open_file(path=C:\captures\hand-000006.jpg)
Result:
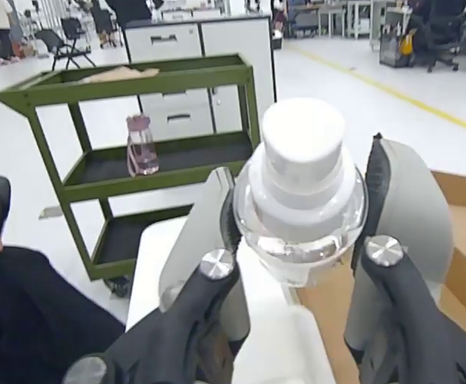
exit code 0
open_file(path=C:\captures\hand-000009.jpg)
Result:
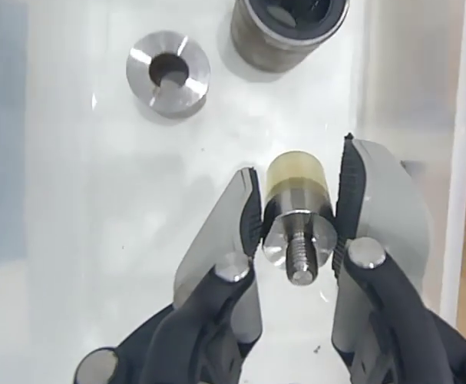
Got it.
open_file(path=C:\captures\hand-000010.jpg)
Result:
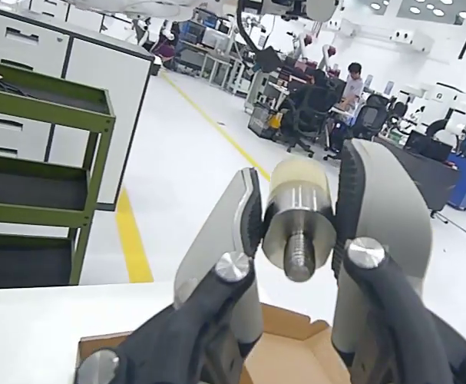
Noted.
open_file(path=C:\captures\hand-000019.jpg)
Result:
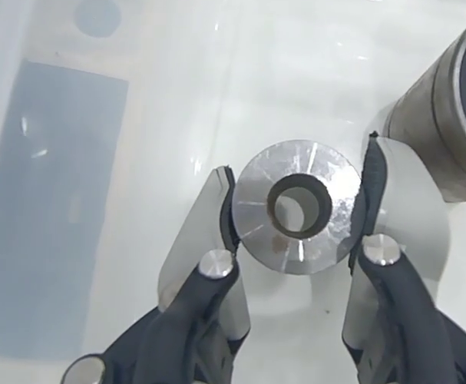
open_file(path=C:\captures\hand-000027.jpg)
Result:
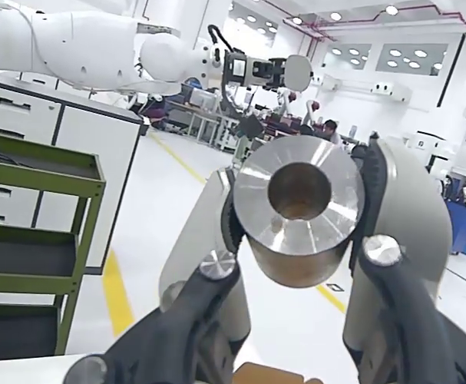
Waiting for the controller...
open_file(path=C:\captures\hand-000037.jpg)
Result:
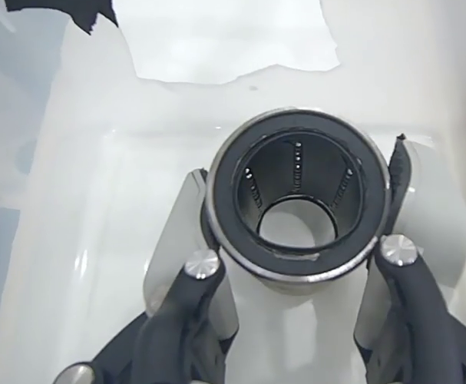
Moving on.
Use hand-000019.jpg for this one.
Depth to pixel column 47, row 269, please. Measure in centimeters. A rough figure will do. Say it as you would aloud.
seventeen centimetres

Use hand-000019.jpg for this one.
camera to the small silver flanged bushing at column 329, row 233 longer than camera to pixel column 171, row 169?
no

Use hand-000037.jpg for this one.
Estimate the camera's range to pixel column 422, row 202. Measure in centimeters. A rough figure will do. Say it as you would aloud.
nine centimetres

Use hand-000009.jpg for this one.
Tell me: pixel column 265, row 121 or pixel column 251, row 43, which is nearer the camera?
pixel column 251, row 43

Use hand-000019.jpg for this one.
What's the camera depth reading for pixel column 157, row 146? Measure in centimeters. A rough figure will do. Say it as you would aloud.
sixteen centimetres

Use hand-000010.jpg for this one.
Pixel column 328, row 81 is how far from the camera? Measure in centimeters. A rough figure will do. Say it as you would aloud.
four hundred twenty-eight centimetres

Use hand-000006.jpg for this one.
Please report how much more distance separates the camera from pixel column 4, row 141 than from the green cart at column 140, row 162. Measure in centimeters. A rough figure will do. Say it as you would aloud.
one hundred ninety-eight centimetres

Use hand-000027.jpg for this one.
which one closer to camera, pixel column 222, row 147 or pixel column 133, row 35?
pixel column 133, row 35

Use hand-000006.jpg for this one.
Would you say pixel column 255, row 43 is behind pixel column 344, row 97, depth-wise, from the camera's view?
no

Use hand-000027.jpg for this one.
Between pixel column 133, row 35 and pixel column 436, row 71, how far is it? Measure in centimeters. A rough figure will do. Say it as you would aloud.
six hundred fifty-nine centimetres

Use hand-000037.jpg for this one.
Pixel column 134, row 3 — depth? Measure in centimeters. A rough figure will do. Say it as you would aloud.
twelve centimetres

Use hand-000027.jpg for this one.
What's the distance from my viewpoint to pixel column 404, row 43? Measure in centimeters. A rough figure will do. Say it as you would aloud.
six hundred six centimetres

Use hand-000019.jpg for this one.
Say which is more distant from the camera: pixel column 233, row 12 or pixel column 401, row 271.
pixel column 233, row 12

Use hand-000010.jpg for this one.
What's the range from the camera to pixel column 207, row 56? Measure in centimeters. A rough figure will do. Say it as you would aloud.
five hundred ninety centimetres

